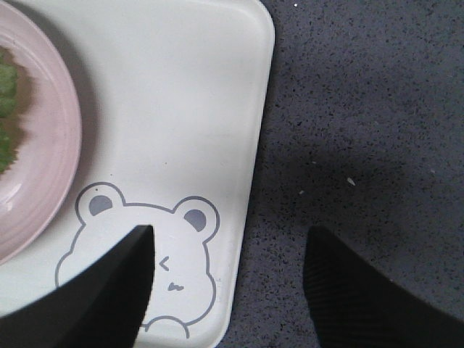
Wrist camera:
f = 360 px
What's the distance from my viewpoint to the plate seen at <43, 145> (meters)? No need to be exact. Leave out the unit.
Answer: 0.26
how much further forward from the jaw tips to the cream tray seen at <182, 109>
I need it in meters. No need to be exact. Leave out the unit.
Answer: 0.17
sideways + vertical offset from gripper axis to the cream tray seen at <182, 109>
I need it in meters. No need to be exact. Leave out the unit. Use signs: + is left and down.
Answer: (0.04, -0.01)
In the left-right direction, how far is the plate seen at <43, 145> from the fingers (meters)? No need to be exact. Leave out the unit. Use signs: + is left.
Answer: 0.13
